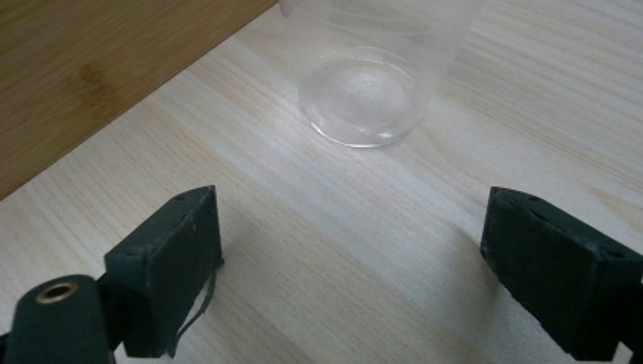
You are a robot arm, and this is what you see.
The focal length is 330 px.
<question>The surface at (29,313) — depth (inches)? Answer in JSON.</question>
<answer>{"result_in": 1.9}</answer>
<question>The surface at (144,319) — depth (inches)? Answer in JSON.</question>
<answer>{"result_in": 2.3}</answer>
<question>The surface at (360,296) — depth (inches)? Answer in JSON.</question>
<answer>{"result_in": 3.8}</answer>
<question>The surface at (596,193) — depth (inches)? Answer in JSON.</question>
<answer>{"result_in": 4.4}</answer>
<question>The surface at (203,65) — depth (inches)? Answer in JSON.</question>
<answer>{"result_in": 5.6}</answer>
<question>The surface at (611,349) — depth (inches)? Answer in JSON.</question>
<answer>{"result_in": 2.4}</answer>
